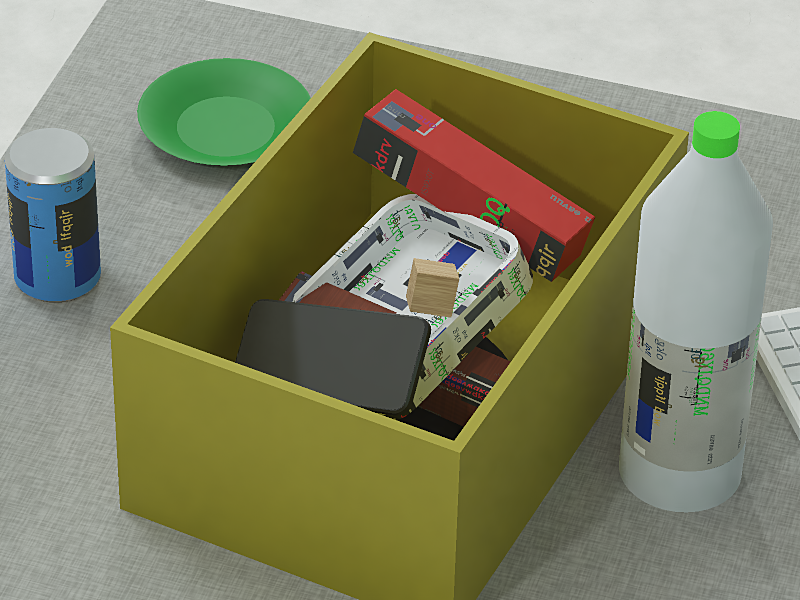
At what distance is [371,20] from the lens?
4.000 meters

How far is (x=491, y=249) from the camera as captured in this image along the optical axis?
225.4cm

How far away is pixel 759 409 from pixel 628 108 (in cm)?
36.9

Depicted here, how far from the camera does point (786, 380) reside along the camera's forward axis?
2310mm

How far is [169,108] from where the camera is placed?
8.371ft

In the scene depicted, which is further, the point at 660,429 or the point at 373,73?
the point at 373,73

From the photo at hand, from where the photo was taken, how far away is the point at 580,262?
2.392 metres

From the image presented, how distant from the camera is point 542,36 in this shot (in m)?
3.981

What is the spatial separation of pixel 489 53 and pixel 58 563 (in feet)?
6.157

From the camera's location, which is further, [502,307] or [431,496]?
[502,307]

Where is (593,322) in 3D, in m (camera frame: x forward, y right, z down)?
(2.206, 0.136, 0.016)

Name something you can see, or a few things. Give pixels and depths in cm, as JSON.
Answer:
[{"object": "bottle", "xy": [695, 326], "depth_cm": 211.0}, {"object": "cube", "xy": [432, 287], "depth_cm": 217.5}]

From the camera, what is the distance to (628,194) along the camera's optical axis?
2.329 metres

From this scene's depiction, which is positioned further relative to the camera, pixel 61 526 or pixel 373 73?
pixel 373 73

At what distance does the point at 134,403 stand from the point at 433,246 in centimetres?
27.7

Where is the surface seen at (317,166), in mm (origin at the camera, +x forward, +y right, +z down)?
(2331, -61, -99)

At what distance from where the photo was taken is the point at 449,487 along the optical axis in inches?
80.45

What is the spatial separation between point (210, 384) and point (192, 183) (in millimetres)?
430
